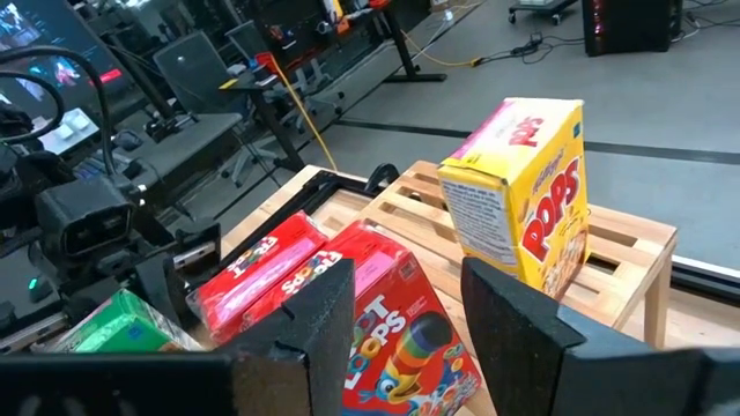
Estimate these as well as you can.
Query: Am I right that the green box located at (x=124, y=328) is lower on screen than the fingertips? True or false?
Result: True.
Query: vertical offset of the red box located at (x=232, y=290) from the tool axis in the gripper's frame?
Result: Down: 4.4 centimeters.
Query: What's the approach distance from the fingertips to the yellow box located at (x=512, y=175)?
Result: 6.5 centimeters.
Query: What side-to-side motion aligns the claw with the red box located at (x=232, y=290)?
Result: Left: 8.0 centimeters.
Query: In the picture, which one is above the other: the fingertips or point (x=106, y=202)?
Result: Point (x=106, y=202).
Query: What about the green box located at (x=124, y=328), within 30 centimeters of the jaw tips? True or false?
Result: True.
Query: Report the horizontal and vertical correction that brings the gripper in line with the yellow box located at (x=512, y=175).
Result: Right: 5.0 centimeters, up: 1.1 centimeters.
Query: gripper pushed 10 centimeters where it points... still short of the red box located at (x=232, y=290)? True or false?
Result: False.
